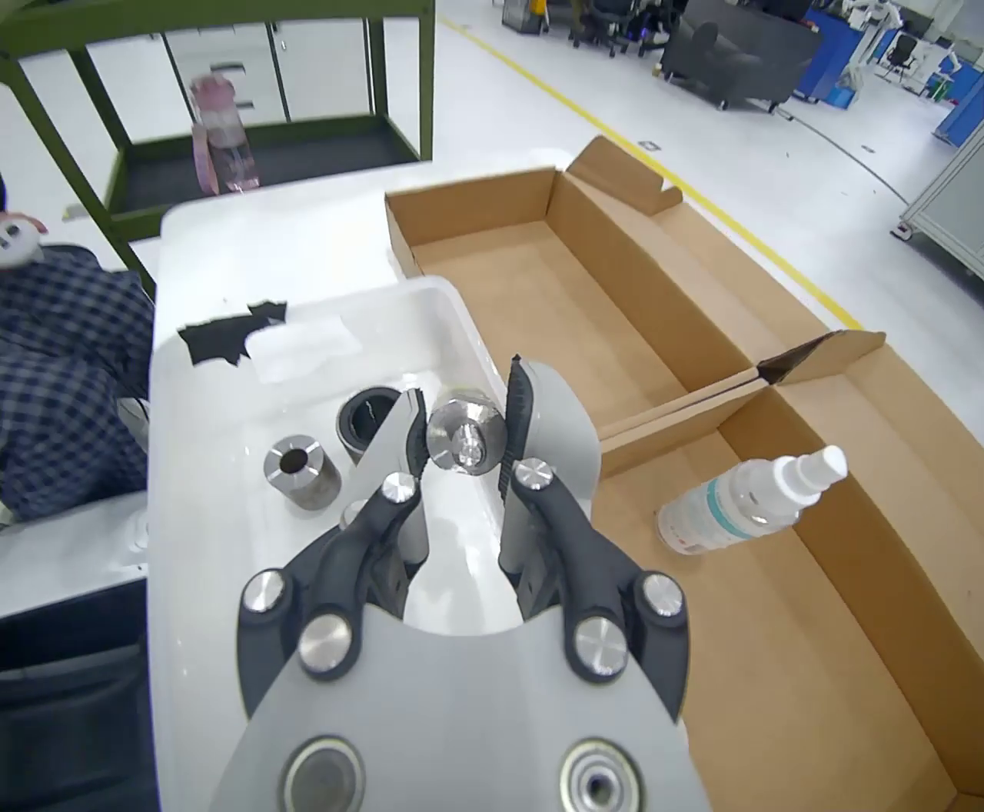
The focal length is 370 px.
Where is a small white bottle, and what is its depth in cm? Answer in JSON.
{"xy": [759, 497], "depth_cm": 18.3}
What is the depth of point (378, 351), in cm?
30.1
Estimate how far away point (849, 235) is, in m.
1.792
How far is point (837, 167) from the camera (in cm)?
232.9
